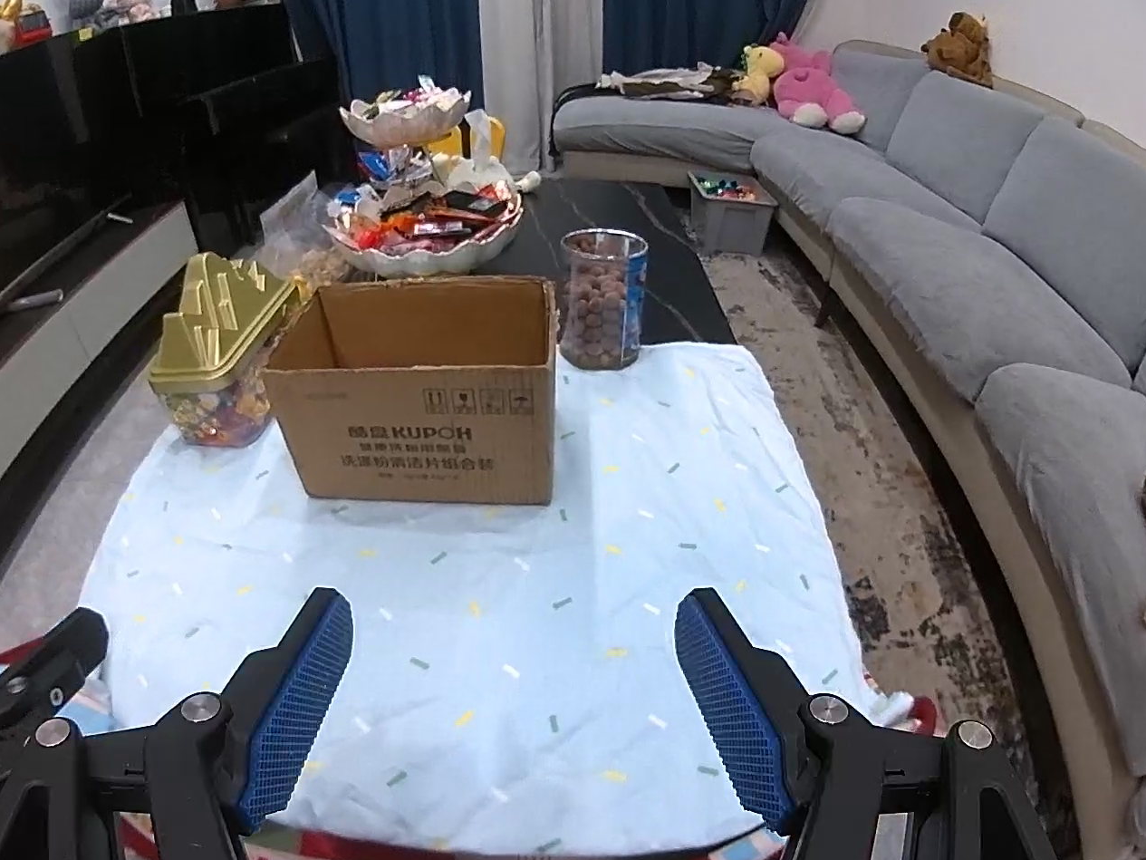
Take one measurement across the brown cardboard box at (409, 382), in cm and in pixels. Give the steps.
Real size: about 20.7 cm
Edges: (409, 281), (409, 499)
Size in the image = 499 - 281 = 218 px
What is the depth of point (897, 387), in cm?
121.5
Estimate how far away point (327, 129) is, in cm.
219.9
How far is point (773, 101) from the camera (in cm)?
206.3
